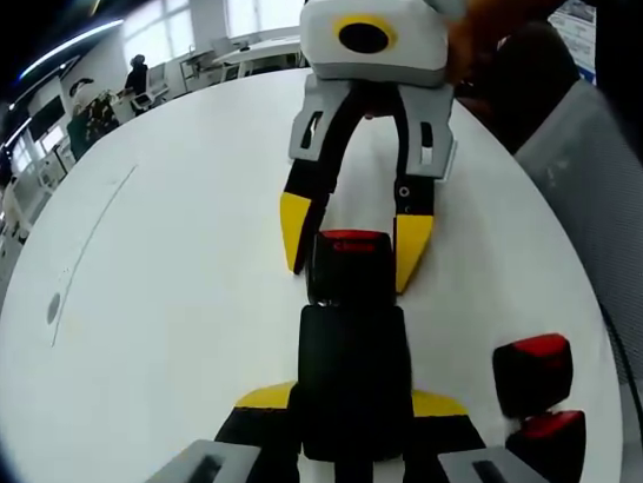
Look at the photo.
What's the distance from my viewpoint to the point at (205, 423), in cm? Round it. I'd estimate 11 cm.
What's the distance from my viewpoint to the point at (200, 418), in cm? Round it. I'd estimate 11 cm.
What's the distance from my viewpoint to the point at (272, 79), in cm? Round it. I'd estimate 52 cm.
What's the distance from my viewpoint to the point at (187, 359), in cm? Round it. I'd estimate 13 cm.
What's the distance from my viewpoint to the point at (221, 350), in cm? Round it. I'd estimate 14 cm.
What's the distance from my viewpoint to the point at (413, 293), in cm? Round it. I'd estimate 15 cm.
